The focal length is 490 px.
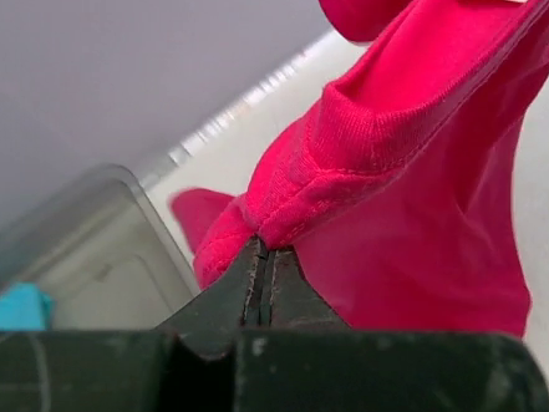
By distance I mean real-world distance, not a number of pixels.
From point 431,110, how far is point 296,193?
0.042 metres

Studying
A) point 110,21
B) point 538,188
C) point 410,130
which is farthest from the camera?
point 538,188

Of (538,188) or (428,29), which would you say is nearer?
(428,29)

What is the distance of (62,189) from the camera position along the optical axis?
1.864 ft

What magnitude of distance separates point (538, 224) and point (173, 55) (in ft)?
1.467

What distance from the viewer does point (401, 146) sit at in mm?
129

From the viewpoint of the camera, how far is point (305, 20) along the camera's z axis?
0.657 metres

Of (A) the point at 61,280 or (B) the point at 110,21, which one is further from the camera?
(A) the point at 61,280

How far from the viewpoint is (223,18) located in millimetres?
571

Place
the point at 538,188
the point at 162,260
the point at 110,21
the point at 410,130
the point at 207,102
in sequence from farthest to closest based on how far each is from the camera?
the point at 207,102, the point at 162,260, the point at 538,188, the point at 110,21, the point at 410,130

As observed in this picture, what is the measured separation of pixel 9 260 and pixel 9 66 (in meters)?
0.243

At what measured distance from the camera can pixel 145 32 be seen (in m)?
0.521

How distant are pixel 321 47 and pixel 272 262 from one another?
608 mm

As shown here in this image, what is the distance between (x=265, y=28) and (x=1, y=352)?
63.3 cm

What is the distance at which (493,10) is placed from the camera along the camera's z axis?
0.132m

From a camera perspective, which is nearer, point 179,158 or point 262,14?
point 262,14

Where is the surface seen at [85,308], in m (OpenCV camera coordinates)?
(-0.228, 0.123, 0.597)

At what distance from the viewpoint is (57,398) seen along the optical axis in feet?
0.108

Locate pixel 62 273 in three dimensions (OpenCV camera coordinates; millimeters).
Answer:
(-265, 84, 620)

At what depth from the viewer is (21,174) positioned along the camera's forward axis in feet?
1.802

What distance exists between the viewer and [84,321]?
0.590 meters

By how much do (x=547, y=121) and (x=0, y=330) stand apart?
26.61 inches

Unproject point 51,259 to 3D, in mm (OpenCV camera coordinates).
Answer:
(-278, 67, 617)
